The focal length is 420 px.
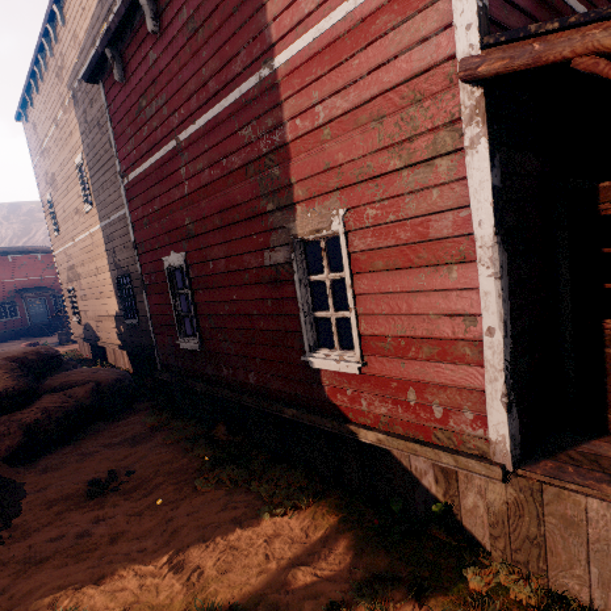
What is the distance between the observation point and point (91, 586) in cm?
429

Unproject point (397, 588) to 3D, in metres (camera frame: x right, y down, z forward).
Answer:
(0.80, 2.43, 3.43)

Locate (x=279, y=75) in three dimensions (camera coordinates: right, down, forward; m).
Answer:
(-0.25, -2.46, 4.71)

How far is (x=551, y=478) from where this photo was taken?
9.84ft

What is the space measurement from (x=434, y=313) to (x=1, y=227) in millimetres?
95406

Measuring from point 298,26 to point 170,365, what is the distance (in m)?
6.83

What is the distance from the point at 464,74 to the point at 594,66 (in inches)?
32.7

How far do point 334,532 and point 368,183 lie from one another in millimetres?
3622

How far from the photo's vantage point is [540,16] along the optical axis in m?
3.58

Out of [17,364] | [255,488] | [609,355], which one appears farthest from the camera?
[17,364]

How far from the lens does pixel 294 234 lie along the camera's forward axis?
490 cm

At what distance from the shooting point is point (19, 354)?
11.1 m

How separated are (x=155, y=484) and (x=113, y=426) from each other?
372cm

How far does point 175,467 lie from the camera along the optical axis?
680cm

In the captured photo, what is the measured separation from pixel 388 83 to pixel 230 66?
104 inches

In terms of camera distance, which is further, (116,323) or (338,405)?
(116,323)

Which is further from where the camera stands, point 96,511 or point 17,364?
point 17,364

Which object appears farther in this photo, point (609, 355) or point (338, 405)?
point (338, 405)

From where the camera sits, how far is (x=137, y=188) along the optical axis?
8664 mm

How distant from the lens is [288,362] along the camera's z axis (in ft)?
18.1

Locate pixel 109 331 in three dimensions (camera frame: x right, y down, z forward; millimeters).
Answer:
(-7039, 1015, 16147)

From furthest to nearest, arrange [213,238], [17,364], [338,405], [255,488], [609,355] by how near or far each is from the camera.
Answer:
[17,364]
[213,238]
[255,488]
[338,405]
[609,355]

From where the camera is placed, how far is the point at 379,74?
3.68 meters
